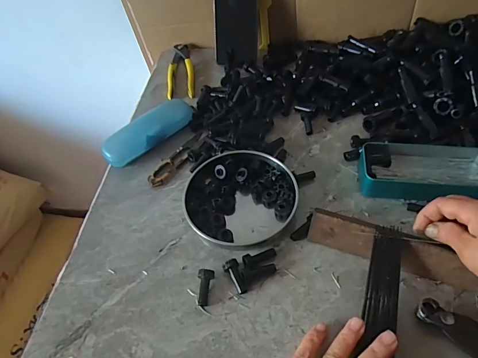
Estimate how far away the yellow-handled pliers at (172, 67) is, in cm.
65.0
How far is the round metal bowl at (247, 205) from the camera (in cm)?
44.3
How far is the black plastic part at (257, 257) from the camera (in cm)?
39.7
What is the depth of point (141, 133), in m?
0.508
